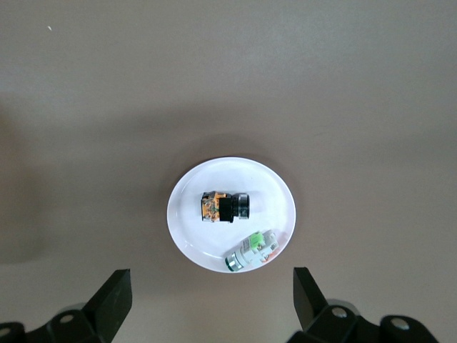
- the white plate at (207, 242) forward separation from the fingertips along the gripper's axis: 25.6cm.
- the white plate offset from gripper (L/R): Left 2.2cm.
